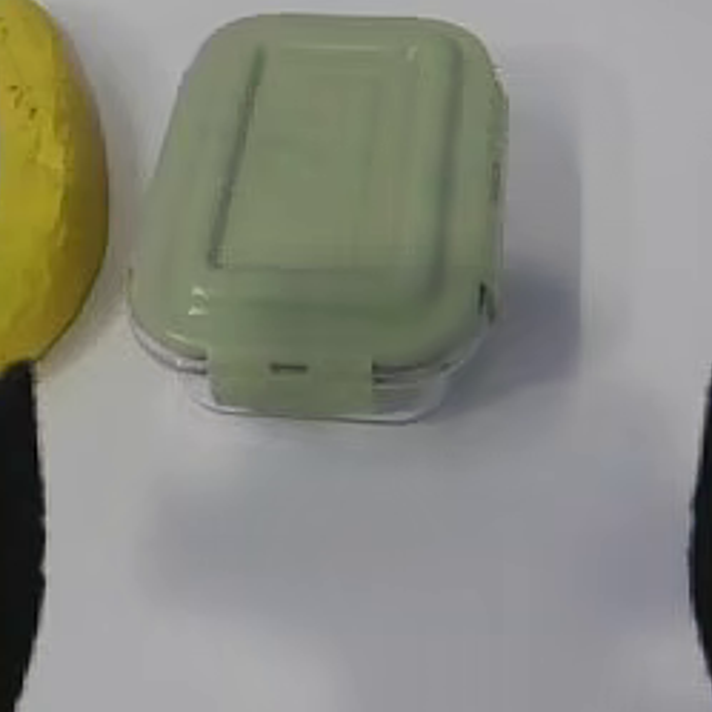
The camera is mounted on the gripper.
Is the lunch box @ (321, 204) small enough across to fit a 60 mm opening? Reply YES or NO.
NO.
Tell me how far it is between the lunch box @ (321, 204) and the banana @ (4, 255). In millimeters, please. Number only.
103
